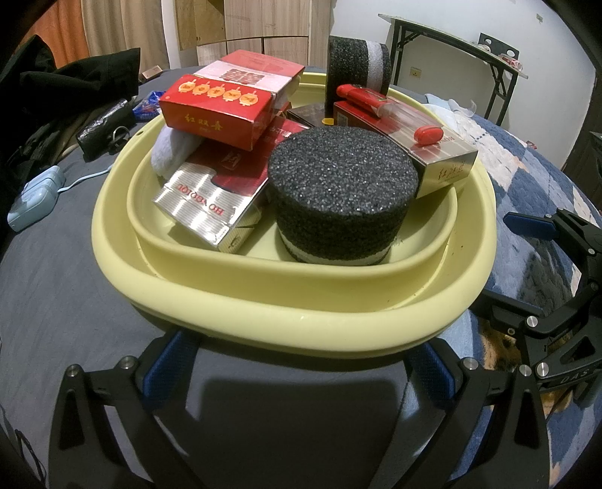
In camera coordinates, the point at (x=339, y=262) has a depth of 9.7 centimetres.
For the point at (x=236, y=86) versus the point at (x=152, y=366), closer to the camera is the point at (x=152, y=366).
The point at (x=398, y=154) sits 8.8 centimetres from the camera.
The distance from the point at (x=152, y=366) to the point at (x=339, y=262) is 8.8 centimetres.
Seen from the camera, the point at (x=446, y=314) lies at a depth of 6.9 centimetres.
The point at (x=426, y=306) is at a depth of 7.0 centimetres.
